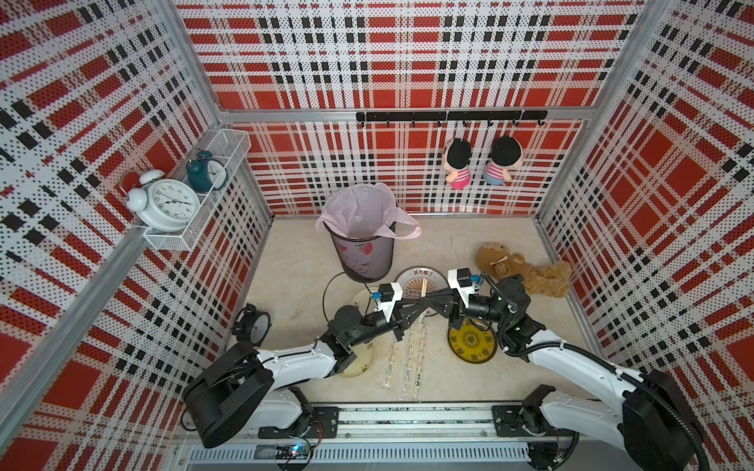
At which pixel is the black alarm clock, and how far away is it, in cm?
(251, 325), 82.5 cm
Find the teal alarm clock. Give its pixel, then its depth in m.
(205, 174), 0.725 m
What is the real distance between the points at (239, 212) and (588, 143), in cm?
125.4
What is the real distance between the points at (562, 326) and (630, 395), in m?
0.530
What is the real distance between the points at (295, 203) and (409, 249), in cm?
53.4
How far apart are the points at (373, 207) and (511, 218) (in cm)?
64.3
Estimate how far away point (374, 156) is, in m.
1.072
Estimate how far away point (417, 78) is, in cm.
84.9
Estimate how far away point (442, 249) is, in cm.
115.3
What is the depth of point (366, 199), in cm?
96.6
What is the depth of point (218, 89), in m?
0.867
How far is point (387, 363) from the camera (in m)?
0.844
